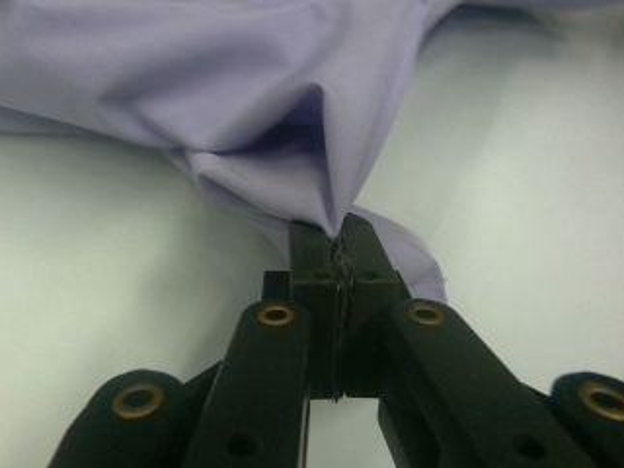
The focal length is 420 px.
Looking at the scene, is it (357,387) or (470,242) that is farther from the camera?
(470,242)

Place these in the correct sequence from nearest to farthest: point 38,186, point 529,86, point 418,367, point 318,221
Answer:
point 418,367, point 318,221, point 38,186, point 529,86

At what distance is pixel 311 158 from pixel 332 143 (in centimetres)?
2.7

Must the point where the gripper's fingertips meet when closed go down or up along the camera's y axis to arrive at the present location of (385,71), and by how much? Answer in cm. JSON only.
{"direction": "up", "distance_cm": 5.4}

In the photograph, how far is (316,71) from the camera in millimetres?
122

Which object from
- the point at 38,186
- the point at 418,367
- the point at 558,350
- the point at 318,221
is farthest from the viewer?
the point at 38,186

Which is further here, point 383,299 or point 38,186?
point 38,186

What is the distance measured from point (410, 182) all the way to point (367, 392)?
5.05 inches

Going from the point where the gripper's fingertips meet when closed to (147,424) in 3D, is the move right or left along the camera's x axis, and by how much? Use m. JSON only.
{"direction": "left", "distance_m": 0.024}

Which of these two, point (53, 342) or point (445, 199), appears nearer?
point (53, 342)

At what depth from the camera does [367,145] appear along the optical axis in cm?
11.6

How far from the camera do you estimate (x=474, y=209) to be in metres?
0.192

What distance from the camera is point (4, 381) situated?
14.9 centimetres

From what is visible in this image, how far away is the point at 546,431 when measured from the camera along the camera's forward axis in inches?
2.03

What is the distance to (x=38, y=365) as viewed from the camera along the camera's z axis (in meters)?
0.152

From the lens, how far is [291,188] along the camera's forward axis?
4.67 inches

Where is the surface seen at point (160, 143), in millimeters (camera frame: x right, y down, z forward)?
(-57, -34, 158)

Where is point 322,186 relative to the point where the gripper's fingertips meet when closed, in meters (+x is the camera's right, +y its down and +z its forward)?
(0.000, -0.021, 0.004)

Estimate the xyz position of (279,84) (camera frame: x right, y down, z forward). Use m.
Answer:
(-0.010, -0.044, 0.125)

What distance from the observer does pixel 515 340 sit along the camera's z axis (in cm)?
16.5

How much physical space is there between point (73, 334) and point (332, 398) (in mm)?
120

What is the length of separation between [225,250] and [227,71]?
0.072 meters

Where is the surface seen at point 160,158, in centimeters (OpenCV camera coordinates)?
(-7.2, -3.6, 19.8)

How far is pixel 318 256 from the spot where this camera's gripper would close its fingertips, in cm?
2.2

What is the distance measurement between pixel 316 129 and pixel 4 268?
0.142m

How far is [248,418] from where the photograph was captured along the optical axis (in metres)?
0.053

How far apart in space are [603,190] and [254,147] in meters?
0.161
